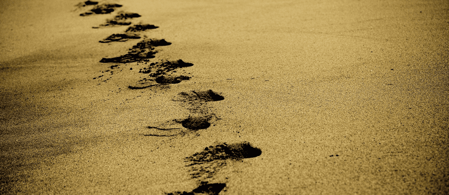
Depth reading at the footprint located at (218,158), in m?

1.21m

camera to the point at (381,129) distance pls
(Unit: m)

1.28m

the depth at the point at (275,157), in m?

1.20m

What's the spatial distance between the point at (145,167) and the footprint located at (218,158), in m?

0.30m

